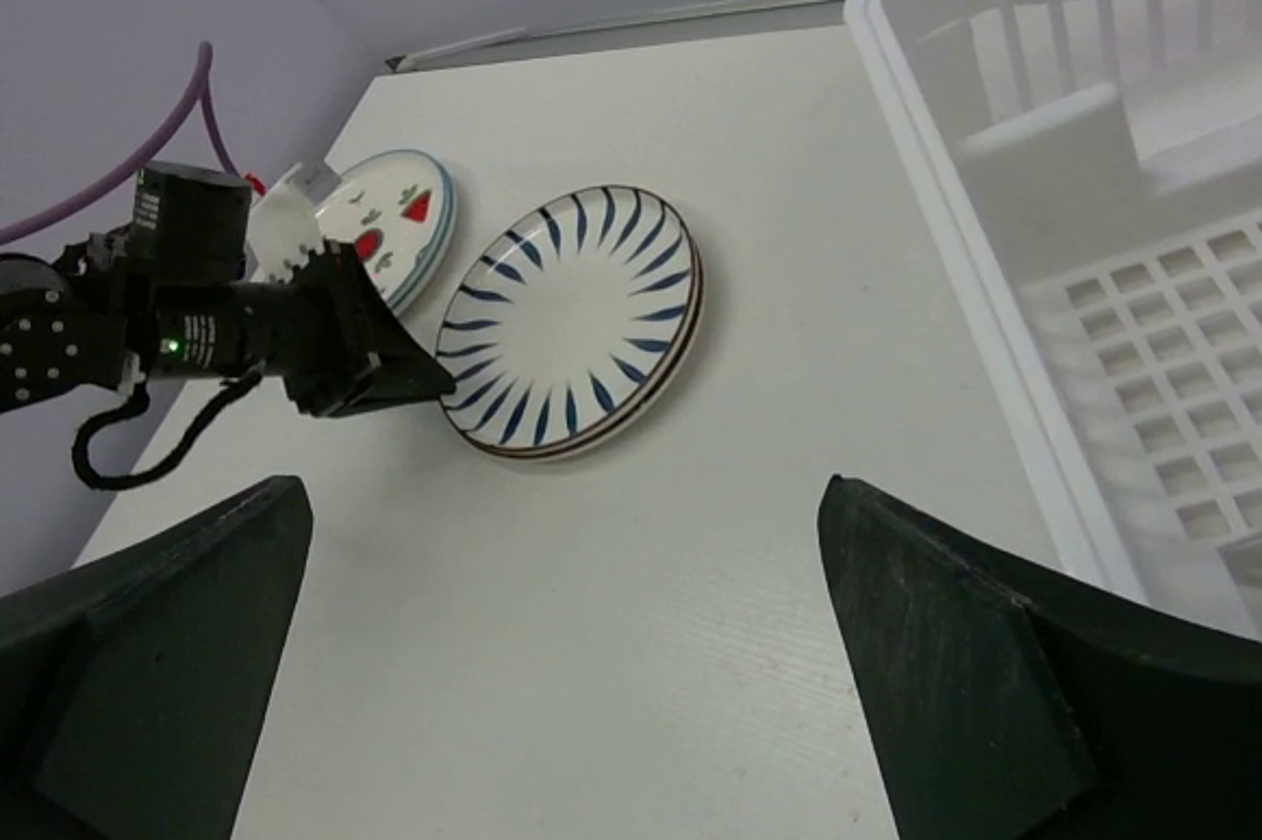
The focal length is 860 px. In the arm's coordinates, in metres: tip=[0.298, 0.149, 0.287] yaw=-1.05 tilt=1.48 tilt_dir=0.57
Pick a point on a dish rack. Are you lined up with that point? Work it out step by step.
Dish rack: at (1061, 51)
Where the gripper would land, going straight down: (911, 769)
Offset right in the picture ≈ 0.150 m
Offset up in the picture ≈ 0.294 m
Picture right, in the arm's axes = (cos(yaw), sin(yaw)) = (cos(-1.05), sin(-1.05)) = (0.498, -0.867)
Picture up, in the arm's axes = (-sin(yaw), cos(yaw)) = (0.867, 0.498)
Move = offset right * picture right + offset up * picture up = 0.150 * (0.498, -0.867) + 0.294 * (0.867, 0.498) = (0.330, 0.016) m
Goal = tip + move = (0.298, 0.149) + (0.330, 0.016) = (0.628, 0.165) m
Length of the move = sqrt(0.330^2 + 0.016^2) = 0.330 m
Lined up (within 0.02 m)? 0.330 >= 0.02, so no
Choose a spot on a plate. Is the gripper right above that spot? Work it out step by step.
Plate: at (570, 324)
Where the gripper would land, going straight down: (911, 769)
Offset right in the picture ≈ -0.159 m
Offset up in the picture ≈ 0.294 m
Picture right, in the arm's axes = (cos(yaw), sin(yaw)) = (cos(-1.05), sin(-1.05)) = (0.498, -0.867)
Picture up, in the arm's axes = (-sin(yaw), cos(yaw)) = (0.867, 0.498)
Move = offset right * picture right + offset up * picture up = -0.159 * (0.498, -0.867) + 0.294 * (0.867, 0.498) = (0.176, 0.284) m
Goal = tip + move = (0.298, 0.149) + (0.176, 0.284) = (0.474, 0.433) m
Length of the move = sqrt(0.176^2 + 0.284^2) = 0.334 m
Lined up (within 0.02 m)? 0.334 >= 0.02, so no
